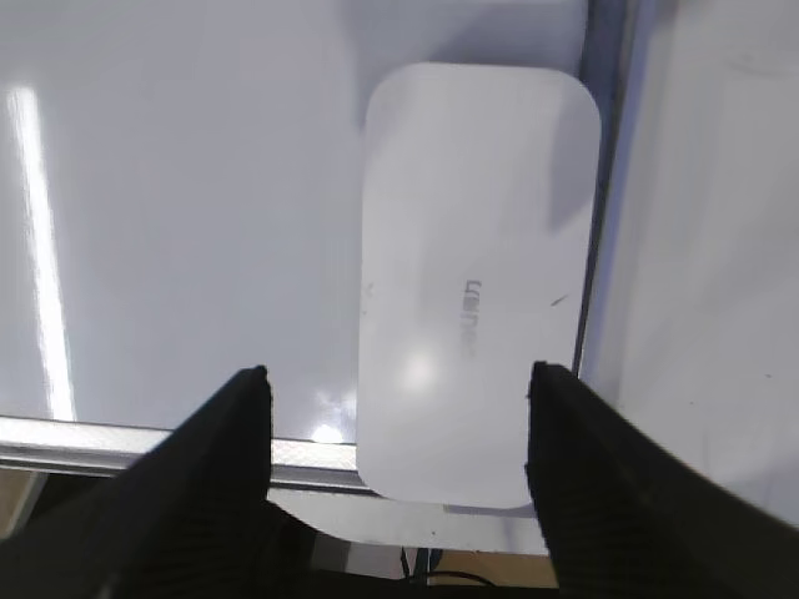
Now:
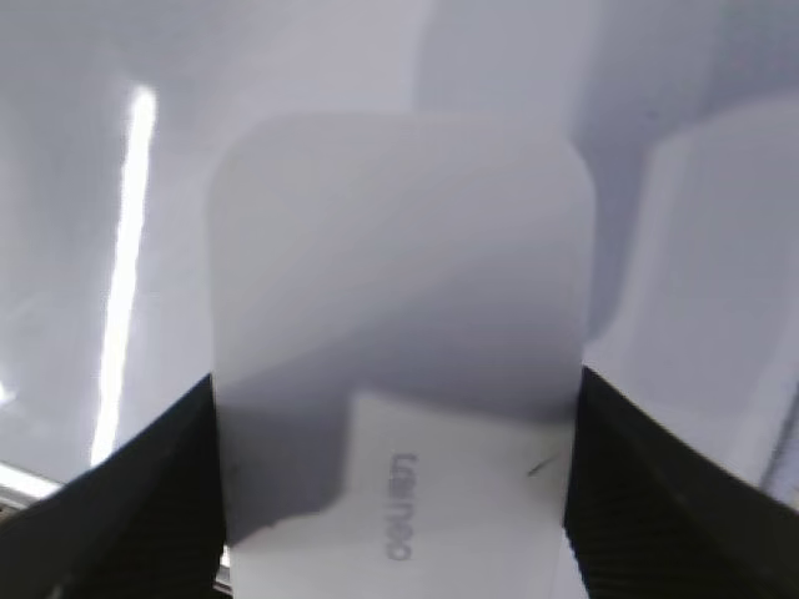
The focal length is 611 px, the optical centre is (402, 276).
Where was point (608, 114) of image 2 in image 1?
out of view
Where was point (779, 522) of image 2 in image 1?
on the gripper
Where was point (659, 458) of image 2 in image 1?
on the gripper
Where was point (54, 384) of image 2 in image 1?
out of view
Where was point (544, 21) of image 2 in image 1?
out of view
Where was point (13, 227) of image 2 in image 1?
out of view
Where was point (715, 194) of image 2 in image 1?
out of view
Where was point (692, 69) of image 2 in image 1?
out of view
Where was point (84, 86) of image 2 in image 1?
out of view
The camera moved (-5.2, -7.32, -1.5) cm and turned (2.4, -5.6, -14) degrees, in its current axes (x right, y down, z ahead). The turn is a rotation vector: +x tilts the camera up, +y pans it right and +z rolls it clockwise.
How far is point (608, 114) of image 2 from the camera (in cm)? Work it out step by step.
In image 1: out of view, so can't triangulate
Depth by eye ≈ 18.8 cm
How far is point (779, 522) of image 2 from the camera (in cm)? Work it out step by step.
In image 1: it moves with the camera, so can't triangulate
Depth by eye ≈ 6.9 cm
